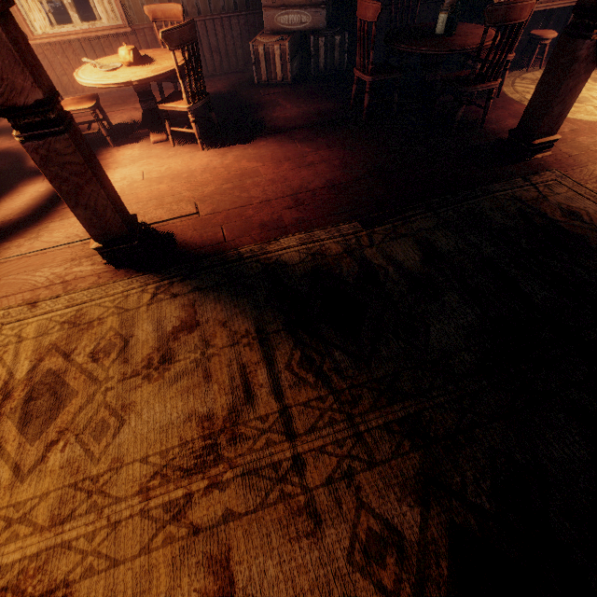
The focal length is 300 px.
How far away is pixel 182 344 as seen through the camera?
2.06m

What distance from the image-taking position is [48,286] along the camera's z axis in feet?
8.34

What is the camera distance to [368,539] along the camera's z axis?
1.36 meters

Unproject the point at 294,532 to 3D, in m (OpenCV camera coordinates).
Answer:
(-0.02, 1.09, 1.40)

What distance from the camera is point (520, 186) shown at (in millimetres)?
3010

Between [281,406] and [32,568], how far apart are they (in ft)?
4.38

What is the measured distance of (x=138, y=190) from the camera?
3.42m

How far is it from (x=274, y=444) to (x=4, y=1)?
8.99 feet

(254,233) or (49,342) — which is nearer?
(49,342)

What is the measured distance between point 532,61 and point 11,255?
307 inches

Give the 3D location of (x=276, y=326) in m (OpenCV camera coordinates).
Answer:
(-0.16, 0.20, 2.12)

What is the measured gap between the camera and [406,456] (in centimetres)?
156

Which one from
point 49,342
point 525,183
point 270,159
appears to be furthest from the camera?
point 270,159

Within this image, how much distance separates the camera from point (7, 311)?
2.37 m

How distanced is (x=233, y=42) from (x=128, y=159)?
371 cm

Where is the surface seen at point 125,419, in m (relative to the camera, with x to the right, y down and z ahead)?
(-1.03, 0.72, 1.78)

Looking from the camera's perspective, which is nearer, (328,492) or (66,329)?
(328,492)

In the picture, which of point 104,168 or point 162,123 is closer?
point 104,168

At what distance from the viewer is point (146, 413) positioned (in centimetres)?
179

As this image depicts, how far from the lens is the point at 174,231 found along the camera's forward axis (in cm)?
291

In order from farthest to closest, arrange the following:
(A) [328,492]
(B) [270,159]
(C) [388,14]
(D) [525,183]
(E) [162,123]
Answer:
(C) [388,14], (E) [162,123], (B) [270,159], (D) [525,183], (A) [328,492]

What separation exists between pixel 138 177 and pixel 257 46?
10.9 feet

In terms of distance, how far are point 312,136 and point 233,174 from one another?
1.30m
